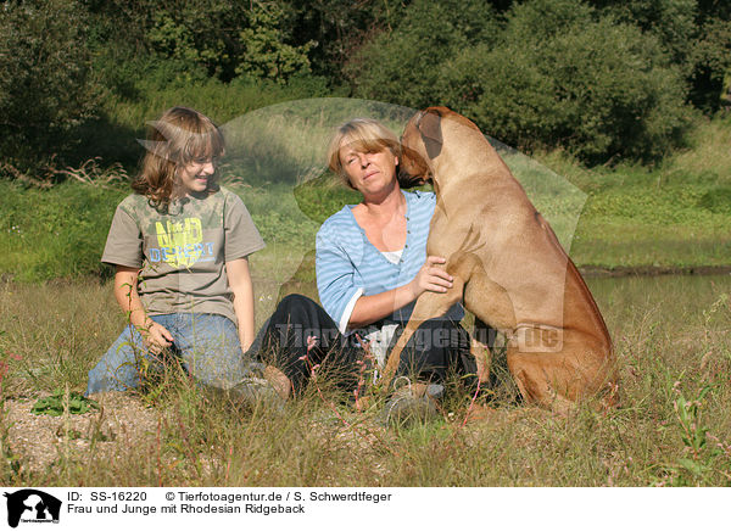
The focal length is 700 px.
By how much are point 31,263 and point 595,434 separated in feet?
22.7

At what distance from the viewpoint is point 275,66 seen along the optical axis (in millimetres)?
16188

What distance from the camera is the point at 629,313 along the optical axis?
549 cm

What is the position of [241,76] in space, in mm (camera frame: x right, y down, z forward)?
(-2786, -4268, 15820)

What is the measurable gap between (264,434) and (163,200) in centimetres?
133

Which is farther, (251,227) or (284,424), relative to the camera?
(251,227)

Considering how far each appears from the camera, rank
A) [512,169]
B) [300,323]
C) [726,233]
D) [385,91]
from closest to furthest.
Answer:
1. [300,323]
2. [512,169]
3. [726,233]
4. [385,91]

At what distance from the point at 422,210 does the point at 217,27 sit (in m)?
14.9

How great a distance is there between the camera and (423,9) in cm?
1659

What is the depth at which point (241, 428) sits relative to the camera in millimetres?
2691

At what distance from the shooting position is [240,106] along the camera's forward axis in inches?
523

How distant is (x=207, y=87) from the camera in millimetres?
14711

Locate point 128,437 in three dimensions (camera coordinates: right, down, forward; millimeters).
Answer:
(-853, 620, 2527)

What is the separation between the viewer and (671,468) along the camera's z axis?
2.41m

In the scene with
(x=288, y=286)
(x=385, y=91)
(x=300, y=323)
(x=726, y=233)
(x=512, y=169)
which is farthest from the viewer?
(x=385, y=91)

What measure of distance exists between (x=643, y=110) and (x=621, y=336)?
12.3 meters

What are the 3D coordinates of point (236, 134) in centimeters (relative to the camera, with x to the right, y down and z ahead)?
(-63, -64, 342)

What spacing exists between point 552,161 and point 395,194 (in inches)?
361

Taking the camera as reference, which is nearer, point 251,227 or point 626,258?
point 251,227

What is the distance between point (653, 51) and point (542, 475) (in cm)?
1861

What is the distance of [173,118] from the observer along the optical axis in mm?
3248

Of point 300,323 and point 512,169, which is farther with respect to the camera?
point 512,169

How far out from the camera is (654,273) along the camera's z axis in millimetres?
9234
